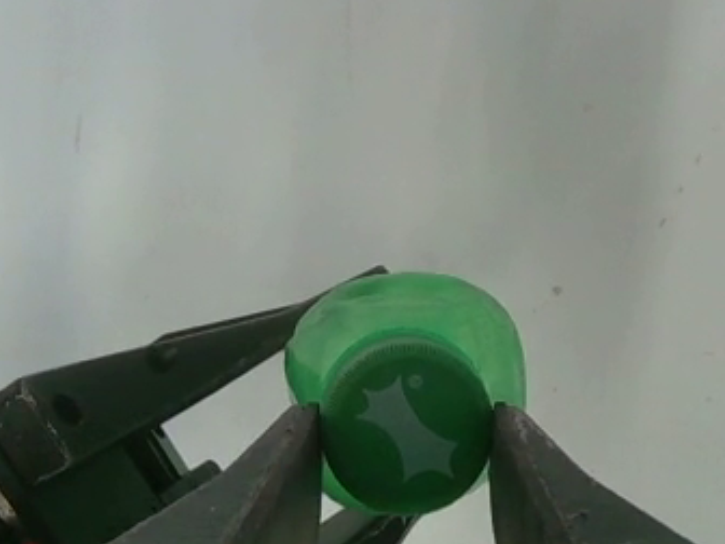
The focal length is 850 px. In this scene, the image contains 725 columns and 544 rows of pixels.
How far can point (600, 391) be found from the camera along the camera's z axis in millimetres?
382

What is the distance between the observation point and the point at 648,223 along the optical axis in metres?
0.379

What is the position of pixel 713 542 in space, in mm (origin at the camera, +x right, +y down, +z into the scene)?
(153, 118, 351)

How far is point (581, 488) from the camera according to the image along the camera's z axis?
0.329 ft

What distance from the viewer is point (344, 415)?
14.6 cm

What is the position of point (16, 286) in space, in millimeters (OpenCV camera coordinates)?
(-236, 10, 591)

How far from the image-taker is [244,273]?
1.614 feet

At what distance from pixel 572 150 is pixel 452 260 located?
3.14 inches

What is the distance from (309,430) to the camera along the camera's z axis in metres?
0.131

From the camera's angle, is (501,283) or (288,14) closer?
(501,283)

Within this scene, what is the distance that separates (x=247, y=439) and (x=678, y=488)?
238 millimetres

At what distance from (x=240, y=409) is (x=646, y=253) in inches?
9.50

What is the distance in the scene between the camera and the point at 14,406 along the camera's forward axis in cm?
17.9

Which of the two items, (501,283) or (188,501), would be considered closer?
(188,501)

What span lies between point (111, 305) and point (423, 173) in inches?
9.00

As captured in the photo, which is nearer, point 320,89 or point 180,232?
point 320,89

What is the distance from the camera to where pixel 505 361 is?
176mm

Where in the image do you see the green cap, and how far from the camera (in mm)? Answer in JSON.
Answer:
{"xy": [402, 419], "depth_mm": 146}
